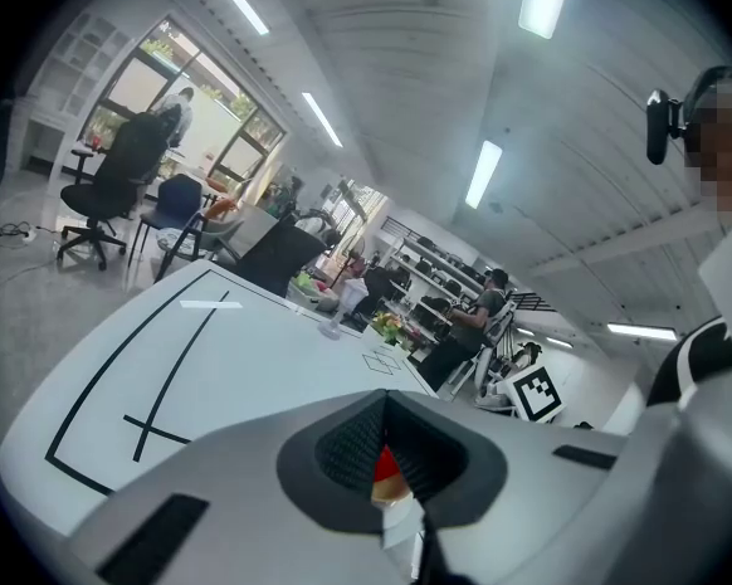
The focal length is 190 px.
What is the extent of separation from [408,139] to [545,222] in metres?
2.168

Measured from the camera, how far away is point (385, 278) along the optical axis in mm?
3165

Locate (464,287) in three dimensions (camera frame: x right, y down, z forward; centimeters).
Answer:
(183.7, -10.4, 328.1)

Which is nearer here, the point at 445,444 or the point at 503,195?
the point at 445,444

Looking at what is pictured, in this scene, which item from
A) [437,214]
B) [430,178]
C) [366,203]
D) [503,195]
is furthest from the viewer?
[366,203]

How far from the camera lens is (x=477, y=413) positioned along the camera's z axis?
0.226ft

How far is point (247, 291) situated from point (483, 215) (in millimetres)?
3303

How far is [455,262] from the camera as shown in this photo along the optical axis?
3.290 m

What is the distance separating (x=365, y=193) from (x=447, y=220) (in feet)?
6.684

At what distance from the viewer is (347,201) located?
4298mm

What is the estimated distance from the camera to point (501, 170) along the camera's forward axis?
5.485ft

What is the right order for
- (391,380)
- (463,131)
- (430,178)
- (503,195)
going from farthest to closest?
(430,178), (503,195), (463,131), (391,380)

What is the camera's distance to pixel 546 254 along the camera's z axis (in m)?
2.210

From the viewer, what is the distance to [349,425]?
0.239 feet

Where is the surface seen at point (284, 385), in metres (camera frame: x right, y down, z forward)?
(-0.136, 0.152, 0.286)

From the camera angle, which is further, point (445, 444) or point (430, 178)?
point (430, 178)

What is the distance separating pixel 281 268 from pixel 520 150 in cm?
239.6

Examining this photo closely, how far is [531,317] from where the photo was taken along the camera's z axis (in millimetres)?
3707

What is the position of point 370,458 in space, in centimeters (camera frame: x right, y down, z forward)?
(0.1, 9.0, 8.3)

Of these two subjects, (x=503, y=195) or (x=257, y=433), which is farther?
(x=503, y=195)

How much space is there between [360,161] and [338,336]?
414.7cm

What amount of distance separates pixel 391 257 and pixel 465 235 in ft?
5.177

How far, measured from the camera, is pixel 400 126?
2.100 m
